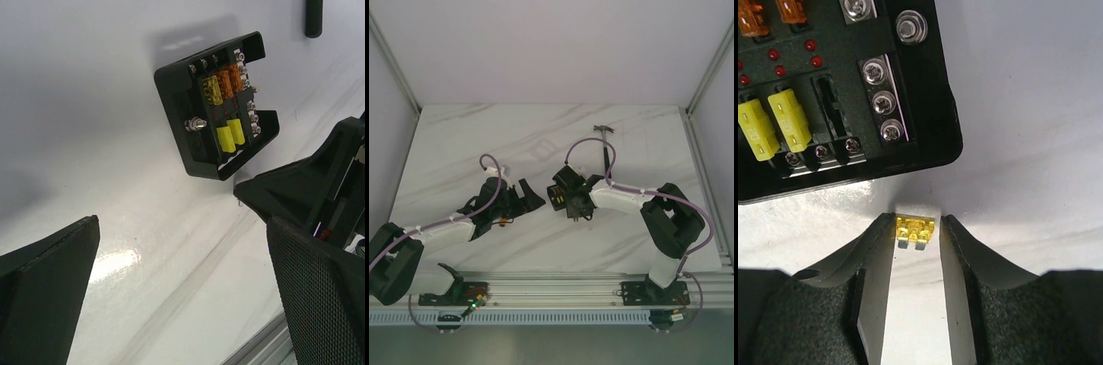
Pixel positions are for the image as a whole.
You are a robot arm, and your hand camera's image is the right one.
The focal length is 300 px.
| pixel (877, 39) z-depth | 8.8 centimetres |
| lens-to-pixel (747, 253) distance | 16.0 centimetres |
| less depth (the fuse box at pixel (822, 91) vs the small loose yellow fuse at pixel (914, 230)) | the fuse box |
